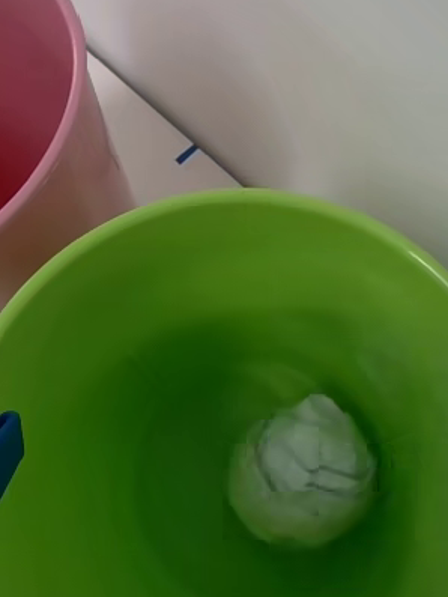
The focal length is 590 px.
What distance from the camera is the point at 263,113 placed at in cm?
35.1

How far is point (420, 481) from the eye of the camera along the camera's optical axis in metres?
0.23

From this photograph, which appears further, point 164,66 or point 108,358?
point 164,66

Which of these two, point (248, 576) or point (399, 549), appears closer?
point (399, 549)

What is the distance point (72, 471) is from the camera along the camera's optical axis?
0.24 metres

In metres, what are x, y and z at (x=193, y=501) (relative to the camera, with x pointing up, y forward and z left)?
(-0.102, 0.306, 0.015)

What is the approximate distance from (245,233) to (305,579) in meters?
0.16

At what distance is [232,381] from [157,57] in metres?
0.24

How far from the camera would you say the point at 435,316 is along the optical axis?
0.636ft

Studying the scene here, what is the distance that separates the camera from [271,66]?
1.024 ft

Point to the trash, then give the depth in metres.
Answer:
(304, 471), 0.276 metres

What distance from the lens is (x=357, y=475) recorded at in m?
0.27

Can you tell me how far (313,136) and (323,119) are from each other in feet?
0.06

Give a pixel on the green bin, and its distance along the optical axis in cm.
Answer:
[110, 281], 21.0 cm

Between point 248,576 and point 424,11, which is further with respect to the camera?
point 248,576

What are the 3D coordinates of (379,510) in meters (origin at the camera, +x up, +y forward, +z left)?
(-0.092, 0.261, -0.068)

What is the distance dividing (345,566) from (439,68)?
0.686ft

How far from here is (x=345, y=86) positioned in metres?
0.28

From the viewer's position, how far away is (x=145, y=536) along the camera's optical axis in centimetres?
27.5
